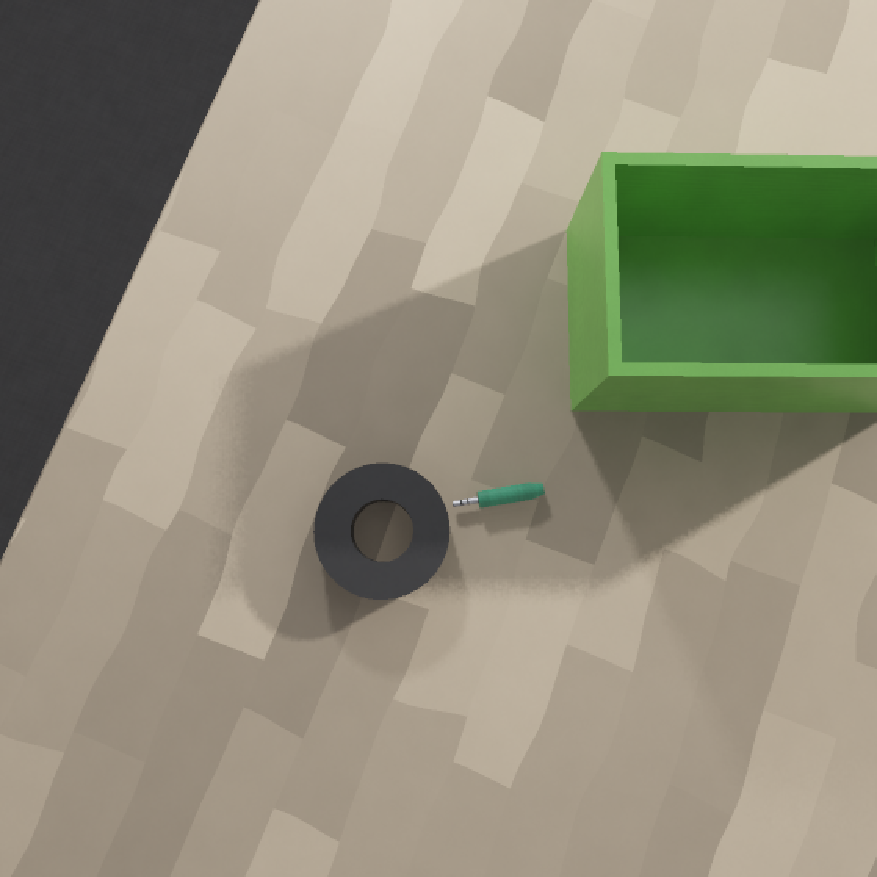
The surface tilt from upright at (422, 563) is 90 deg.
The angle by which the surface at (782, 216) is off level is 90 deg.
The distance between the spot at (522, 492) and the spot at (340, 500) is 95 millimeters.
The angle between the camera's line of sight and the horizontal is 82 deg.
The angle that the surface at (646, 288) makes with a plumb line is 90 deg.
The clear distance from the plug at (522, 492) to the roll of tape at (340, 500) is 4 millimeters.
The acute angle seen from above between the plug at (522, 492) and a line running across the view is 10 deg.
